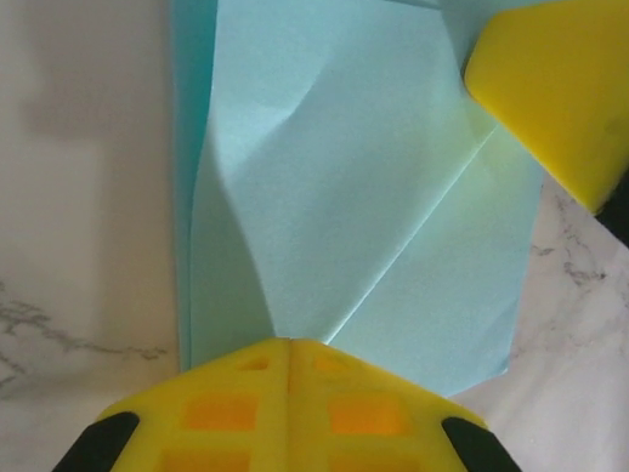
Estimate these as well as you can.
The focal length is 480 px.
Taking depth into account, pixel (579,456) and pixel (455,131) are 169 millimeters apart.
The camera sees pixel (21,142) at a depth of 58 millimeters.
The range from the camera to pixel (446,113) is 98 millimeters.
Pixel (455,131) has a depth from the camera of 101 millimeters.
The photo places pixel (386,112) at a depth of 90 millimeters.
